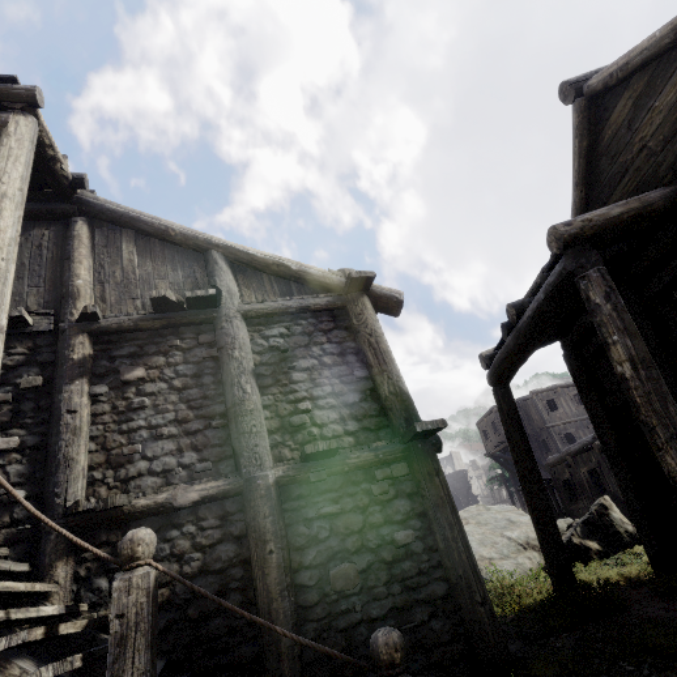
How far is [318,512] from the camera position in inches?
227

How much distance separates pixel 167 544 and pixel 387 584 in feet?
9.34

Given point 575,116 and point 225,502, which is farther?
point 575,116

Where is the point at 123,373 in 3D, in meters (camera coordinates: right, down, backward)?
(-3.29, 0.52, -6.36)

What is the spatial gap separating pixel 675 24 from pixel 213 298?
791cm

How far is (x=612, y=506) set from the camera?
12.6 m

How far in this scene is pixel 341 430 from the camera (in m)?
6.53

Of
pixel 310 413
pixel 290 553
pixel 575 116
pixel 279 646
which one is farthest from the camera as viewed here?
pixel 575 116

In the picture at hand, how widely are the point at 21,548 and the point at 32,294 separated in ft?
12.7

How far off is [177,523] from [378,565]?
8.78ft

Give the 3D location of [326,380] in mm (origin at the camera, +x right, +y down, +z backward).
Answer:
(-215, 691, -6929)

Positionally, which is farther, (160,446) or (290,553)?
(160,446)

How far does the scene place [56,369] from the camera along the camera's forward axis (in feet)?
20.2

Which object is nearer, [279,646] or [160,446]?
[279,646]

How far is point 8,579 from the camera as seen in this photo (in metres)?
4.78

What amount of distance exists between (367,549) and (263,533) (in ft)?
4.62

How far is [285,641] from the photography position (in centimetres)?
494

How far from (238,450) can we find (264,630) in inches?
83.9

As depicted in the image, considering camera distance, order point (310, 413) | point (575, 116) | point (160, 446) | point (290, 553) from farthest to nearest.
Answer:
point (575, 116), point (310, 413), point (160, 446), point (290, 553)

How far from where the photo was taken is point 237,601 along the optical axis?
5.17 meters

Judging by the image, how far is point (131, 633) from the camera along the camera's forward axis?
315 centimetres

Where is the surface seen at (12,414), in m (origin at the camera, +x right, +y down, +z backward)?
(-4.53, 1.05, -5.77)

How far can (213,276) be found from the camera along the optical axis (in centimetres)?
751
